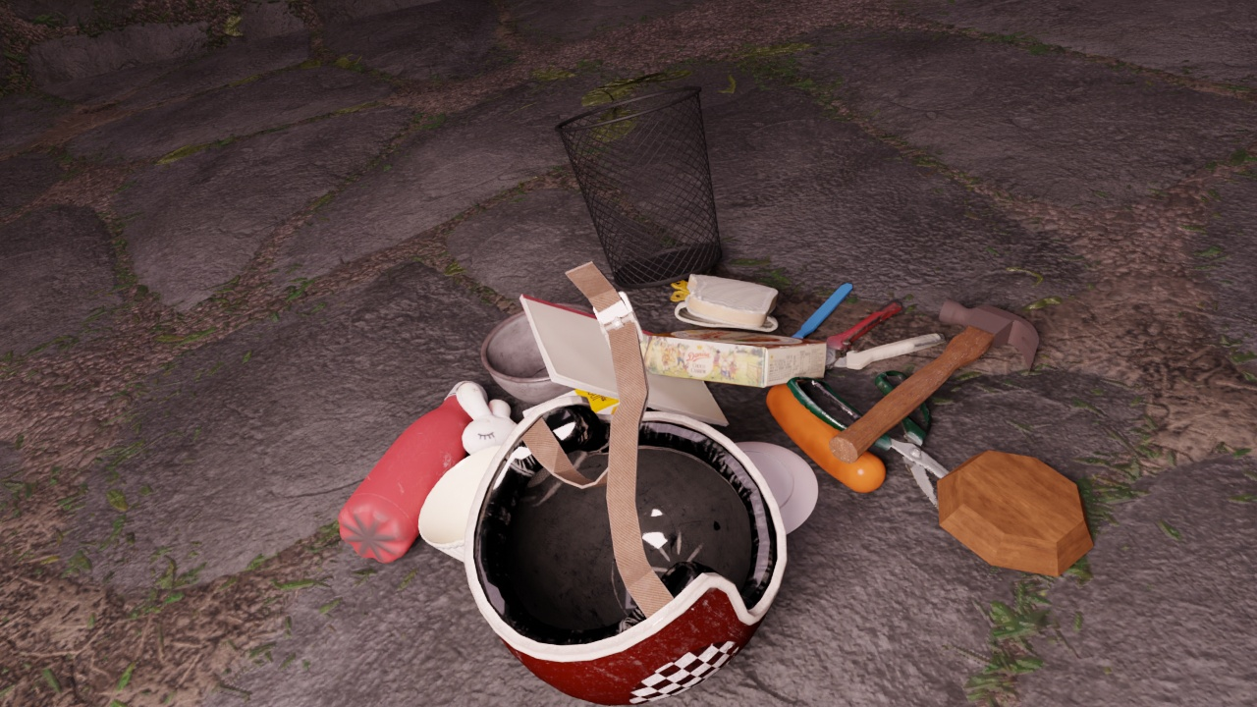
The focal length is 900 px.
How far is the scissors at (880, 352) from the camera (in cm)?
99.6
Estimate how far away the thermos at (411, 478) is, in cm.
92.8
